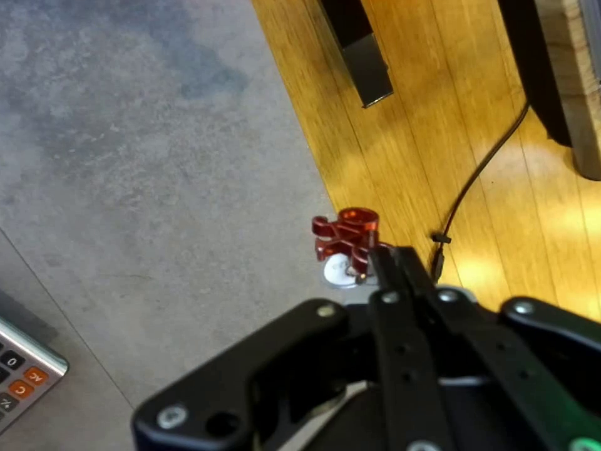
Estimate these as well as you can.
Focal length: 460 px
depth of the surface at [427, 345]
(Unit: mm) Somewhere near 99 mm.
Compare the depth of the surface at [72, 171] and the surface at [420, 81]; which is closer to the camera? Should be the surface at [72, 171].
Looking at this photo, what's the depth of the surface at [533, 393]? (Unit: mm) It's about 82 mm away.
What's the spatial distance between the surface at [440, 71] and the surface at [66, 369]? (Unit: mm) It's about 1072 mm.
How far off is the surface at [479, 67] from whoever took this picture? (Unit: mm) 1155 mm from the camera.
